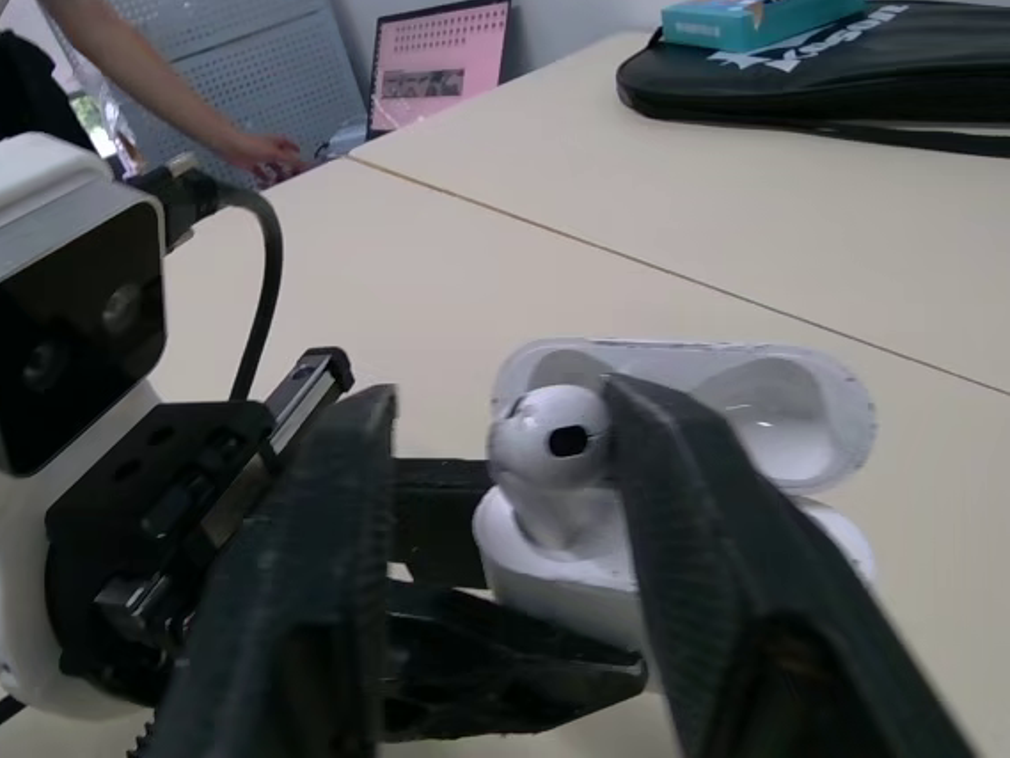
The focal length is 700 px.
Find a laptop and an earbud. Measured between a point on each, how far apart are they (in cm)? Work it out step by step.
Laptop: pixel (439, 55), depth ≈ 104.0 cm
Earbud: pixel (551, 439), depth ≈ 9.7 cm
Gap in the image plane ≈ 43.5 cm
Depth gap = 104.0 - 9.7 = 94.3 cm
Straight-line distance = sqrt(gap in the image plane^2 + depth gap^2) = sqrt(43.5^2 + 94.3^2) = 103.8 cm
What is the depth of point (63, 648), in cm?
13.7
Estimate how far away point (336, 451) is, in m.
0.076
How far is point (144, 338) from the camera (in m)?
0.133
